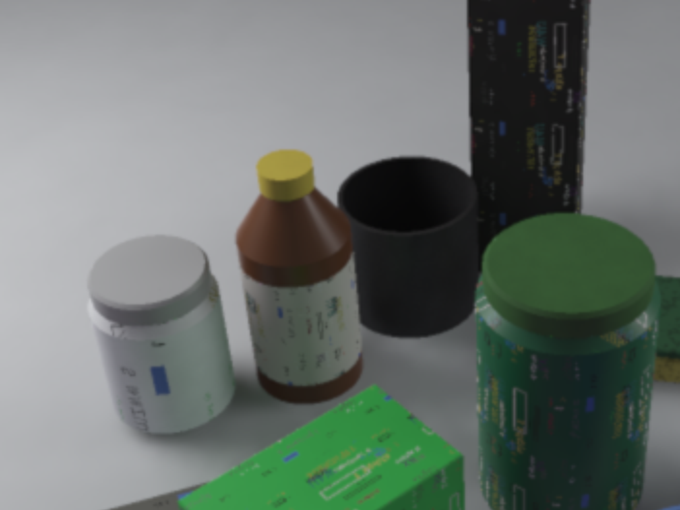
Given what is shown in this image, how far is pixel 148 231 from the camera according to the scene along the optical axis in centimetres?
90.1

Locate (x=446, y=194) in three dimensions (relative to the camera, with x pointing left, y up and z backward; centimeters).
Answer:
(-6.7, 3.8, -81.3)

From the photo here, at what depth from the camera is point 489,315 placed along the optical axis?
0.594m

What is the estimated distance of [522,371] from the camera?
58.7cm

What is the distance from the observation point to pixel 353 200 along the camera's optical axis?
2.638 ft

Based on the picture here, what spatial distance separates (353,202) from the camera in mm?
805

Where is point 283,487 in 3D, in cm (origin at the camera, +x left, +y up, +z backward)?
(2.5, -10.4, -58.0)

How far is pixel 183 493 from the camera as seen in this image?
0.702 metres

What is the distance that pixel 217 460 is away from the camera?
2.365 ft

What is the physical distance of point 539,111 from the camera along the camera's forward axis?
29.66 inches

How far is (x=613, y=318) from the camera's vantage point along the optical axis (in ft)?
1.858
